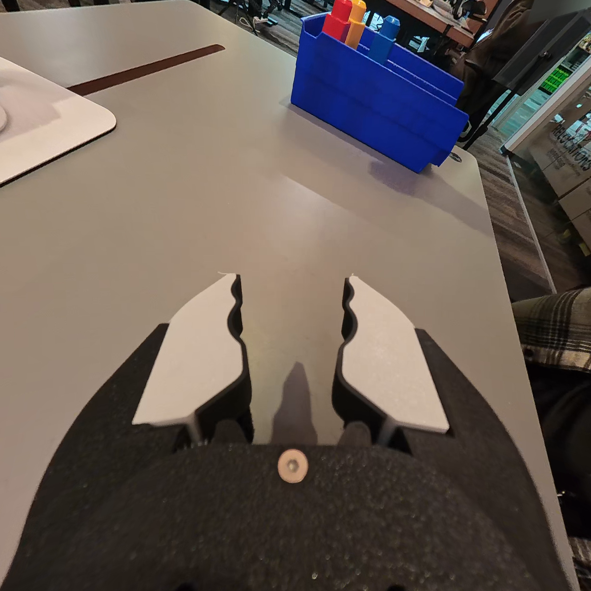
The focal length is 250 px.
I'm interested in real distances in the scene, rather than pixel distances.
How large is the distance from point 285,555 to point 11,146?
347mm

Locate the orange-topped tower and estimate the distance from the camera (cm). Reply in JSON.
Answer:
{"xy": [355, 22], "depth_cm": 39.1}

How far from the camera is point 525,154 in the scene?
3254 millimetres

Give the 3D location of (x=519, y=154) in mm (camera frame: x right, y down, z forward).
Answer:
(2988, -1881, 3304)

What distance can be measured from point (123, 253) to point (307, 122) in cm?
37.5

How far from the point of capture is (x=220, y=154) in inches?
11.98

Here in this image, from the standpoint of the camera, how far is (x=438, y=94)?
19.63 inches

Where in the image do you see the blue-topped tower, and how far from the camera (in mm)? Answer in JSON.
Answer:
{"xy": [383, 38], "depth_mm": 396}

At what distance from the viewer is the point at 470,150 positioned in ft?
9.57

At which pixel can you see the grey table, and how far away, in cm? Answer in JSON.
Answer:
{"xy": [191, 207], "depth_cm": 24.6}

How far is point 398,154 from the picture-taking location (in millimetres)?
435

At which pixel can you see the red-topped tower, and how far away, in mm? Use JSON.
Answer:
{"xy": [337, 19], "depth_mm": 357}

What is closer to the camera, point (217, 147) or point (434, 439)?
point (434, 439)

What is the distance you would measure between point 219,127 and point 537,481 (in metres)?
0.50

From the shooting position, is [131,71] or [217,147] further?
[131,71]

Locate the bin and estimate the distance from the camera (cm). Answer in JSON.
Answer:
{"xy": [367, 92], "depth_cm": 38.2}

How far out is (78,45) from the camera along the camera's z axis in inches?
13.04

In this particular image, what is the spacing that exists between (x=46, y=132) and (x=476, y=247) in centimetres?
53.4

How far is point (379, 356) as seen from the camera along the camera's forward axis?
0.259 ft

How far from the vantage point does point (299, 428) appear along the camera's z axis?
0.567 ft

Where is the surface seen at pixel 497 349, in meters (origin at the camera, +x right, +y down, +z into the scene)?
(0.223, 0.060, 0.273)

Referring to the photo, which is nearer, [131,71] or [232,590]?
[232,590]

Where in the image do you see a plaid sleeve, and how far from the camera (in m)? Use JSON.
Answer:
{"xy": [556, 329], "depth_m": 0.318}
